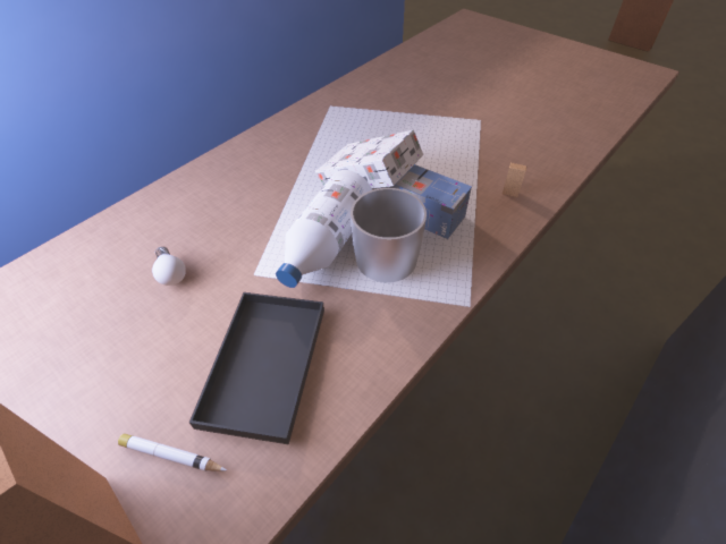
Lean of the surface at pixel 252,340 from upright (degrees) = 90 deg
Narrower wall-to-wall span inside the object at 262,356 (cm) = 9.6 centimetres
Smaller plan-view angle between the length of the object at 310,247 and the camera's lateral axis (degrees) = 65 deg
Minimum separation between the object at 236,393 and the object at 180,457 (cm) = 2.4 centimetres
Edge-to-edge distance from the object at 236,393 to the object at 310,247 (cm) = 1.2 centimetres
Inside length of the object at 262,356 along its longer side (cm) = 16.2 centimetres
